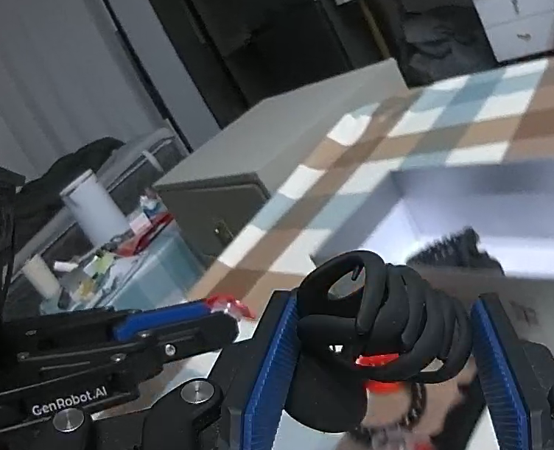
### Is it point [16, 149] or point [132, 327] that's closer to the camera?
point [132, 327]

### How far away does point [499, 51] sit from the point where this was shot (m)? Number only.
1.58

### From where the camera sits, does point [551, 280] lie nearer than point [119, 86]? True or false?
True.

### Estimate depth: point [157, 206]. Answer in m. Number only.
1.31

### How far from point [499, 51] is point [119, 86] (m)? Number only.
2.82

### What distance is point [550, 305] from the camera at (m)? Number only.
0.16

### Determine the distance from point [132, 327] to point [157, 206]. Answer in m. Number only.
1.12

